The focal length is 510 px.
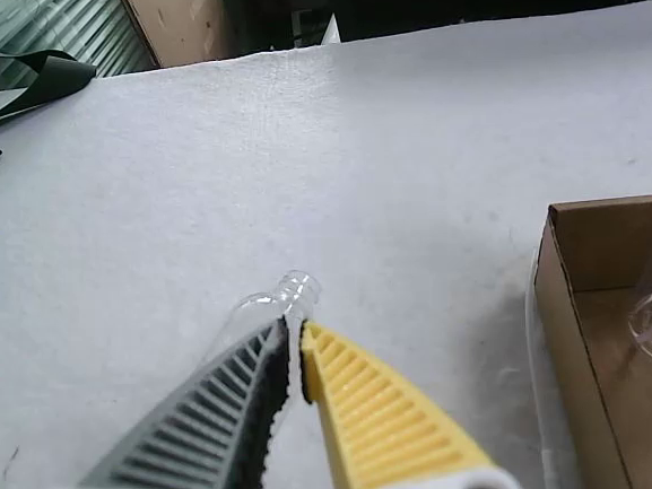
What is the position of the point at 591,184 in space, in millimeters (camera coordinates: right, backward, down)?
(146, -283, -33)

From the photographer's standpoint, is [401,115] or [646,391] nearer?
[646,391]

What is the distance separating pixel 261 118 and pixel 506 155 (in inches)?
7.05

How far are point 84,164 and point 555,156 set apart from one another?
0.327 m

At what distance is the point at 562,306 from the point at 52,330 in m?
0.247

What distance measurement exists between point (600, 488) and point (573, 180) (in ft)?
0.583

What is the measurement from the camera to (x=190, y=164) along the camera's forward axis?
0.358m

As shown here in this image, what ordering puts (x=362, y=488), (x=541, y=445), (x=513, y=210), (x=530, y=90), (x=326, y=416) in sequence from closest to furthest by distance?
(x=362, y=488) → (x=326, y=416) → (x=541, y=445) → (x=513, y=210) → (x=530, y=90)

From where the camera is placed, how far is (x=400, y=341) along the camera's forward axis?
0.763 feet

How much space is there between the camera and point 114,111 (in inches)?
17.08

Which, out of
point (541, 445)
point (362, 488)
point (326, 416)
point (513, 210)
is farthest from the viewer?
point (513, 210)

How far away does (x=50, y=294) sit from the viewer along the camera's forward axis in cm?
29.1

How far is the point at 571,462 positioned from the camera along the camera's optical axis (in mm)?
187

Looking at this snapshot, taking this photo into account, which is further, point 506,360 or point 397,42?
point 397,42

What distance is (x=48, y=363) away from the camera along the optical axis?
25.6 cm

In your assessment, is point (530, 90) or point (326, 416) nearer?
point (326, 416)

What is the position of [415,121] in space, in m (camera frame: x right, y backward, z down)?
(0.061, -0.350, -0.084)

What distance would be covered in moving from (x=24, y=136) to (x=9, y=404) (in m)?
0.277

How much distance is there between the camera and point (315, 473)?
19.8 cm

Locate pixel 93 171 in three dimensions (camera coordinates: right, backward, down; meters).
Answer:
(-0.171, -0.374, -0.054)

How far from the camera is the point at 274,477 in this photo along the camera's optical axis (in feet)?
0.655

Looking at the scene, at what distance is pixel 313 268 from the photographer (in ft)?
0.890

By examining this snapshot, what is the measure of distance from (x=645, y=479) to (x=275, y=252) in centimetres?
19.1
